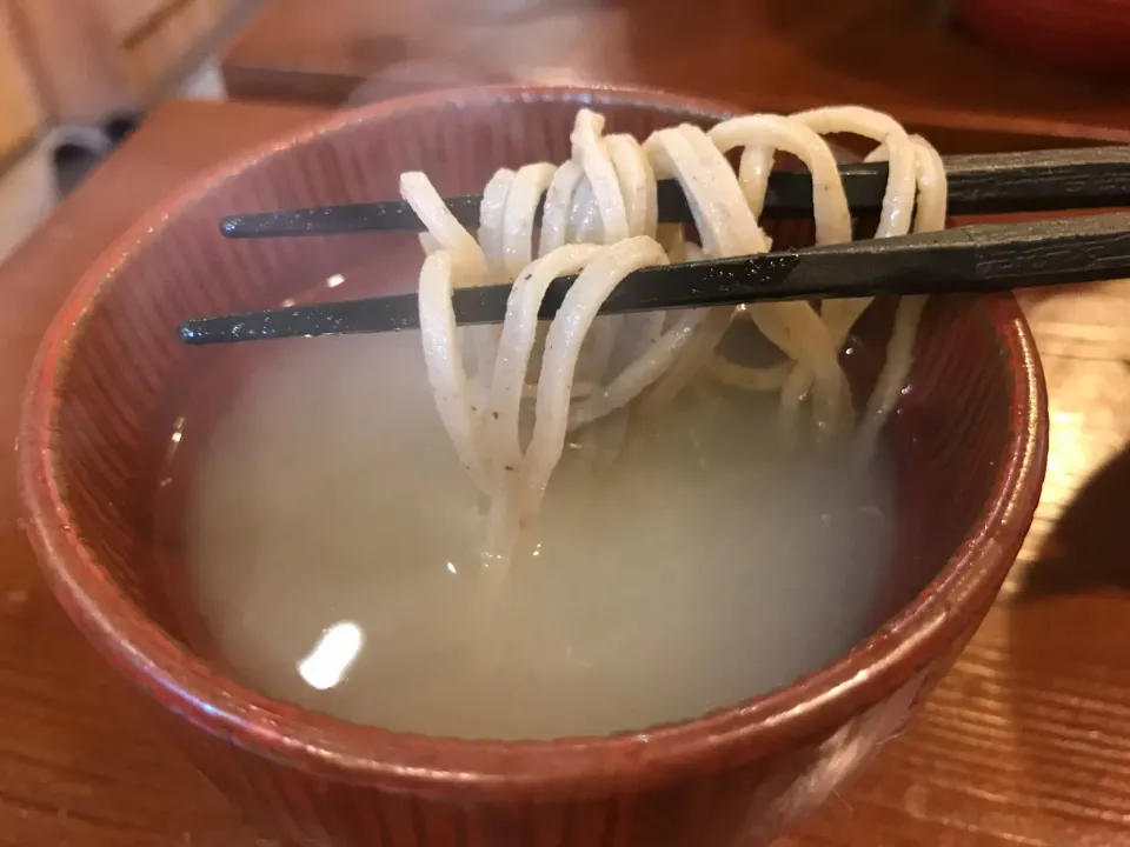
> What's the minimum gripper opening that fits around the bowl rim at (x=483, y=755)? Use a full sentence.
The bowl rim at (x=483, y=755) measures 10.8 cm across.
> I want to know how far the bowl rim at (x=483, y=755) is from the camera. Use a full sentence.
The bowl rim at (x=483, y=755) is at a depth of 16.6 cm.
